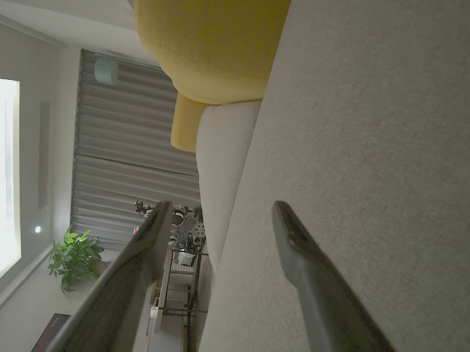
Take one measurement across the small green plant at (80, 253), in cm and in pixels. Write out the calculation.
Actual span ≈ 71.1 cm
Edges: (49, 269), (98, 244)
Span in the image = √((98 - 49)² + (269 - 244)²) = 55 px
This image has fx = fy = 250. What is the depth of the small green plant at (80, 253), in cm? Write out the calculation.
Depth = focal length · actual span / span in the image = 250 · 71.1 / 55 = 323.2 cm
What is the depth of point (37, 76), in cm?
302.0
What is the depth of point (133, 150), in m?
3.82
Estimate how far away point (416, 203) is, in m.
0.14
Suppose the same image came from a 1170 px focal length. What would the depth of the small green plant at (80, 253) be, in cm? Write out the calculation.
Depth = focal length · actual span / span in the image = 1170 · 71.1 / 55 = 1512.5 cm
